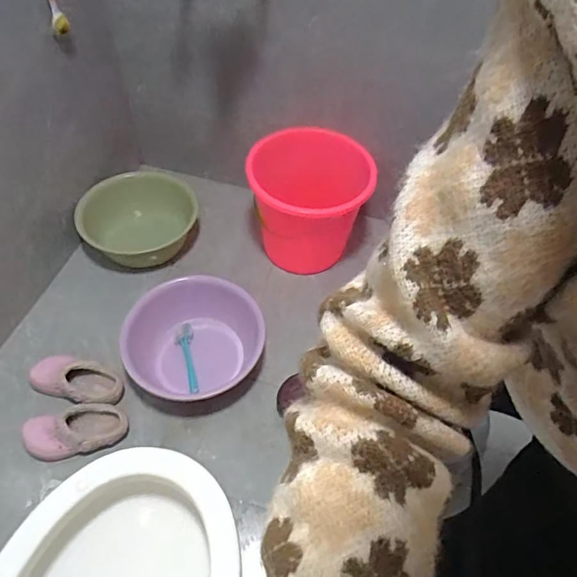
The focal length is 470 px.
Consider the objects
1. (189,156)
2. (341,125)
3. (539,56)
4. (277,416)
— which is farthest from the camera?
(189,156)

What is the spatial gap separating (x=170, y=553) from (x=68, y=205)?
0.969 meters

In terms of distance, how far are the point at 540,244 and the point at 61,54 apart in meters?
1.326

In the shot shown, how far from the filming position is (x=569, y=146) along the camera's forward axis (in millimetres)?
167

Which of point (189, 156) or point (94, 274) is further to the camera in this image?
point (189, 156)

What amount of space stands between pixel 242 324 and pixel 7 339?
1.992ft

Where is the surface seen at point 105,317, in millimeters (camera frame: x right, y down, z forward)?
(-507, 81, 1308)

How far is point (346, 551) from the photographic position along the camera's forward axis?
0.627ft

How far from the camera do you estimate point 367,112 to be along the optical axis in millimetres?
1339

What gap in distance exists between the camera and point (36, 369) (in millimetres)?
1163

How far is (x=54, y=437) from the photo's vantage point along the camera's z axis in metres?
1.068

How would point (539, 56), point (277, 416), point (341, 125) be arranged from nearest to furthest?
point (539, 56) → point (277, 416) → point (341, 125)

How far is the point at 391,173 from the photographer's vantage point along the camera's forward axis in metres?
1.451

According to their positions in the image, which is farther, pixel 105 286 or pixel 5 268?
pixel 105 286

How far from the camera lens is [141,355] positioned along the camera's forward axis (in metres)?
1.233

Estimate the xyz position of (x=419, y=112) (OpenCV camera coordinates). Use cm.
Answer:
(37.4, -49.9, 134.3)

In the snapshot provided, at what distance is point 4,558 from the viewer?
66.9 cm

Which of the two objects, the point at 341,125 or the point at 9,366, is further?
the point at 341,125

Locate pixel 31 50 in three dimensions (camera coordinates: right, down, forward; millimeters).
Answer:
(-602, -557, 1104)

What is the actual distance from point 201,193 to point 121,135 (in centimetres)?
32.0

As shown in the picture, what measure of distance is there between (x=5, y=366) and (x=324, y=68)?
114.3 cm

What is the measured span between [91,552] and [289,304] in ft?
2.491

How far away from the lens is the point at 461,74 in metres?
1.266
